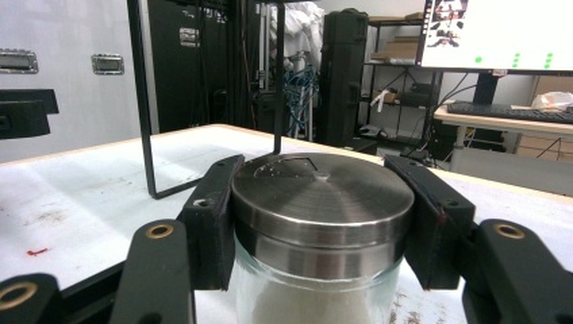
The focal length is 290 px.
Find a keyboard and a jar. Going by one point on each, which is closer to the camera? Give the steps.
Keyboard: at (493, 111), depth ≈ 111.3 cm
Jar: at (320, 205), depth ≈ 7.2 cm
Comparison: 7.2 < 111.3
Answer: jar
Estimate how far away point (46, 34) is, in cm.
136.1
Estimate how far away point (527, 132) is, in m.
0.971
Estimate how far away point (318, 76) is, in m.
2.636
